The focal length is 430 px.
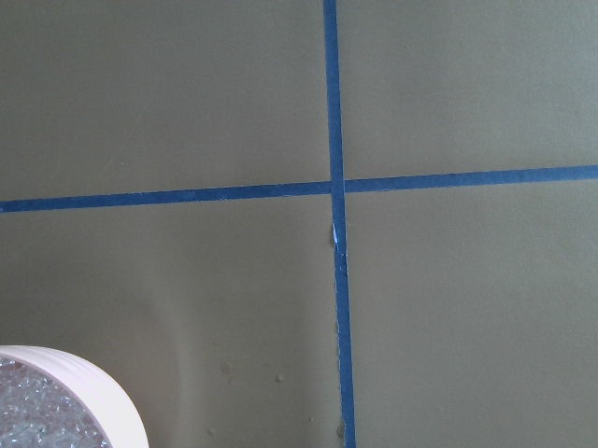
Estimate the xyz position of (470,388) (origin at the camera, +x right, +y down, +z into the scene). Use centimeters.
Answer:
(13.1, 12.8, 33.1)

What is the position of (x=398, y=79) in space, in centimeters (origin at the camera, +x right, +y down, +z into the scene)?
(7.7, -11.2, 33.8)

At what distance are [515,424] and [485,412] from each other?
24 millimetres

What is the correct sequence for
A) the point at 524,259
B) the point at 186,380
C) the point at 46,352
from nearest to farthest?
1. the point at 46,352
2. the point at 524,259
3. the point at 186,380

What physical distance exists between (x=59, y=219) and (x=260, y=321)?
0.631 ft

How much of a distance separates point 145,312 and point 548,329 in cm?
31.8

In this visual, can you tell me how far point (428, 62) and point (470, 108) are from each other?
49 mm

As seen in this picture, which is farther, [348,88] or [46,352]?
[348,88]

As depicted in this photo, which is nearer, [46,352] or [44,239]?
[46,352]

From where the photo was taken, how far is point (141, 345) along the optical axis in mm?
358

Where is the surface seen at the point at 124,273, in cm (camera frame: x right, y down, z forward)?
(-14.6, 4.2, 36.1)

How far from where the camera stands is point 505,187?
329mm

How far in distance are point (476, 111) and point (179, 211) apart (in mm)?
248

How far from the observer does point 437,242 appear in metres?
0.334

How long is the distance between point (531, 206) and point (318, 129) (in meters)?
0.173

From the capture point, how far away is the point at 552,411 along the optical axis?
0.325 meters

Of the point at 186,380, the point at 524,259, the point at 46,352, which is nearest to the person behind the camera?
the point at 46,352

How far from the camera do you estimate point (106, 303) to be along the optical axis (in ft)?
1.187

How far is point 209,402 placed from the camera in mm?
351

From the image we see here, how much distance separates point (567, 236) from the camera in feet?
1.065

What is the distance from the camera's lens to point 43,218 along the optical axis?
0.369m

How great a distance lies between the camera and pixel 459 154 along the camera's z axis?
13.12 inches

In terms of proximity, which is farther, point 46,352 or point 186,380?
point 186,380
